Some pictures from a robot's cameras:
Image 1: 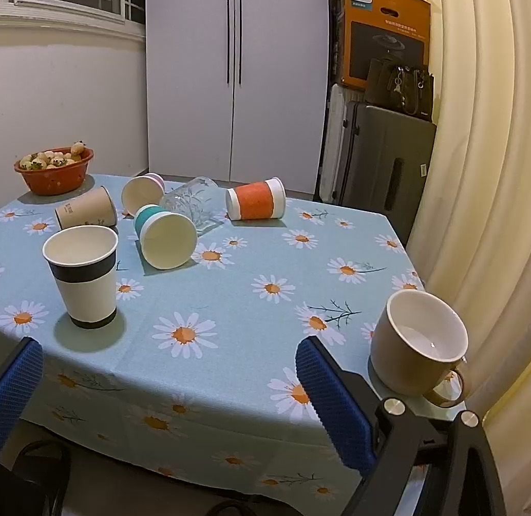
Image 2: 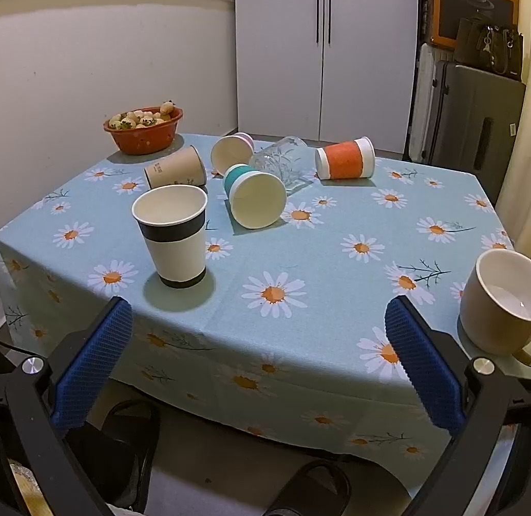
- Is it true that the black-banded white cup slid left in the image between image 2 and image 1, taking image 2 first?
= yes
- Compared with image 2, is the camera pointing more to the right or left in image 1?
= right
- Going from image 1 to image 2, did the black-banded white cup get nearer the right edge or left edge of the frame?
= right edge
